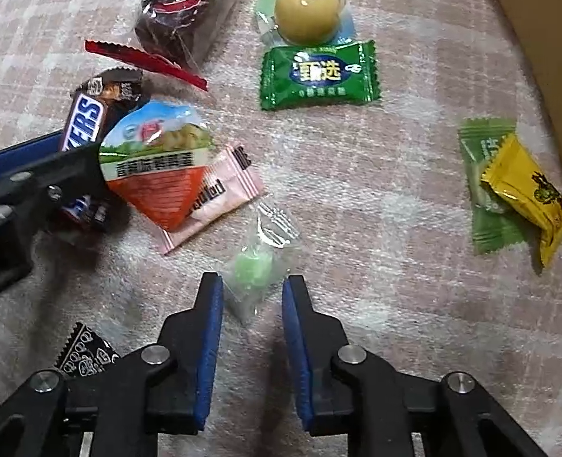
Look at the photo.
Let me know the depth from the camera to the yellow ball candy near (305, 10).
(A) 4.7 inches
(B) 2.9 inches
A
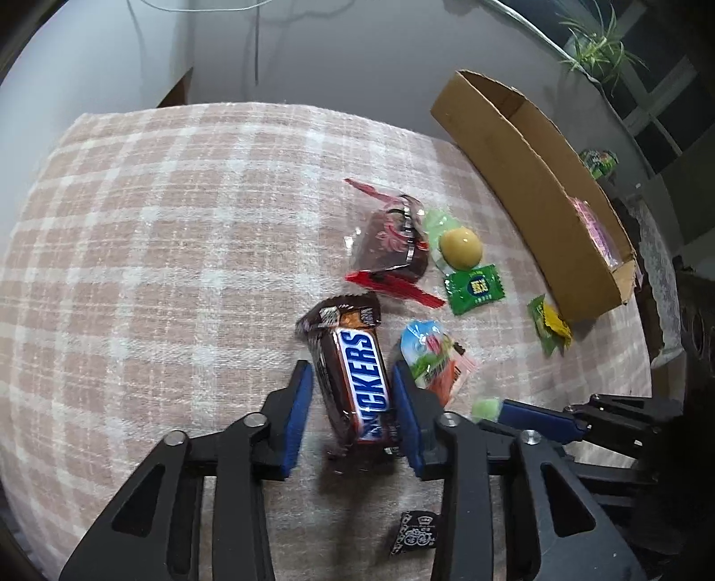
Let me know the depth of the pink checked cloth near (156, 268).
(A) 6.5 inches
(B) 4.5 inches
B
